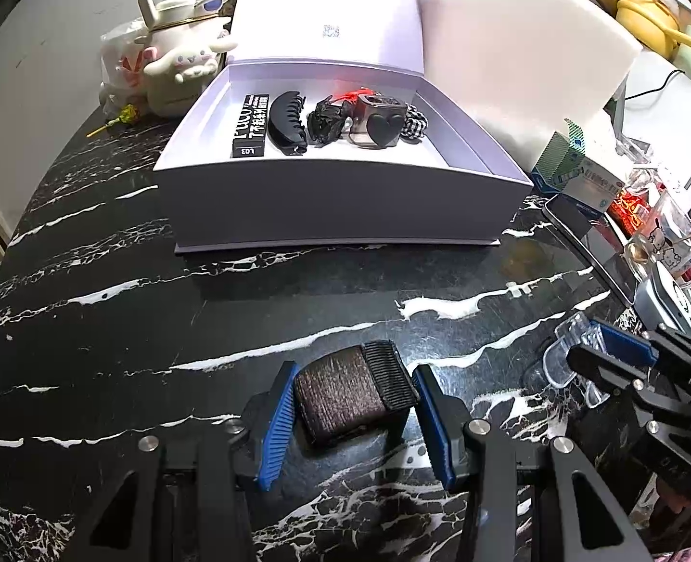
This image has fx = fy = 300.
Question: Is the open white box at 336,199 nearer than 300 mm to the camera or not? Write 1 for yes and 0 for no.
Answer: 1

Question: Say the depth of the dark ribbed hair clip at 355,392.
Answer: About 8.8 cm from the camera.

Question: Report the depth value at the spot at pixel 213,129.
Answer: That's 21.1 cm.

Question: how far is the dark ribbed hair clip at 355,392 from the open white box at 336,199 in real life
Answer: Close to 9.8 cm.

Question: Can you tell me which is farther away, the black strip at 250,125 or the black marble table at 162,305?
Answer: the black strip

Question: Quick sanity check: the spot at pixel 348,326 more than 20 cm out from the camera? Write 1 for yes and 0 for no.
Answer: 0

